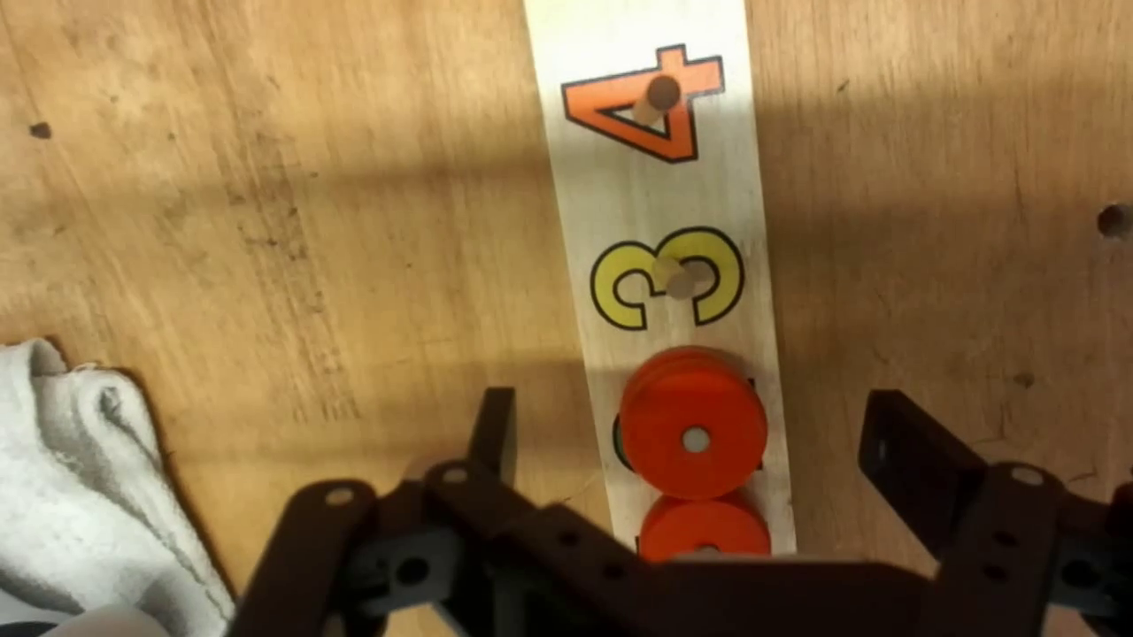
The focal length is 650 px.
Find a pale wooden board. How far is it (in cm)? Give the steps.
Position in the image: (635, 197)
Endpoints: (572, 284), (767, 266)
Size in the image = √((767 − 572)² + (284 − 266)²) = 196 px
Actual size ≈ 5.5 cm
Depth = focal length × actual size ÷ size in the image = 650 × 5.5 ÷ 196 = 18.2 cm
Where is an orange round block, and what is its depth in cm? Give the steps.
Position in the image: (694, 418)
Endpoints: (645, 478), (738, 372)
Size in the image = √((738 − 645)² + (478 − 372)²) = 141 px
Actual size ≈ 3.7 cm
Depth = focal length × actual size ÷ size in the image = 650 × 3.7 ÷ 141 = 17.1 cm
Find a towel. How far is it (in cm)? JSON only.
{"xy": [100, 542], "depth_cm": 20.7}
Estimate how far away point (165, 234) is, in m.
0.19
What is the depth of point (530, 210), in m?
0.18
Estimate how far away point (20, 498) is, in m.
0.20
